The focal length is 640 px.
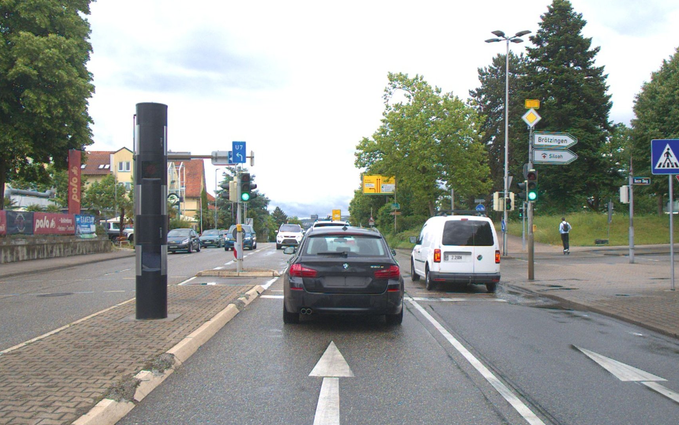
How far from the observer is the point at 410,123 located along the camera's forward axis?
51.1 meters

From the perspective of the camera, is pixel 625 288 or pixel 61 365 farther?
pixel 625 288

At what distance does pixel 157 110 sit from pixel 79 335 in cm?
321

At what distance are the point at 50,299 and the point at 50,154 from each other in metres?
30.2

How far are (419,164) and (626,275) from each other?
34.1 m

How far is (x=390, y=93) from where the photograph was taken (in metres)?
52.9

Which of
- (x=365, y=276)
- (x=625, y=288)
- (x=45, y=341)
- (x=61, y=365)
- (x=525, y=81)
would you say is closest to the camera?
(x=61, y=365)

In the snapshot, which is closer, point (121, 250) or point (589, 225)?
point (121, 250)

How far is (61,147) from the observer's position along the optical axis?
121 ft

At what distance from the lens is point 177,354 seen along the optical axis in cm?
694

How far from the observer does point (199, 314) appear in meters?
9.77

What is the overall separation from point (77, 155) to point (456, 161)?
94.7 ft

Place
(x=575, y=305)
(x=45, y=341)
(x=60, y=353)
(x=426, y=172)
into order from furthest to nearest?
(x=426, y=172) > (x=575, y=305) > (x=45, y=341) > (x=60, y=353)

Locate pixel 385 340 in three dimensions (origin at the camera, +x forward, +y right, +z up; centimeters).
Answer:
(843, 61, -162)

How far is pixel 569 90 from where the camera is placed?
58487 mm

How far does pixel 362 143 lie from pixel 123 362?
47.8 meters

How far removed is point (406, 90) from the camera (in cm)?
5338

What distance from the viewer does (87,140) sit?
37344 mm

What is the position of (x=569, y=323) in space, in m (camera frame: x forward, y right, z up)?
(10.26, 3.71, -1.70)

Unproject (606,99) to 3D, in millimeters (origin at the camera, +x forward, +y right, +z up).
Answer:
(55211, 23187, 9356)

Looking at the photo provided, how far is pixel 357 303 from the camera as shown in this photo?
8.68 metres

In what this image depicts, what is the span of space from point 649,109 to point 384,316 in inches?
1863

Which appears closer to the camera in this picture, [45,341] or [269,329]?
[45,341]
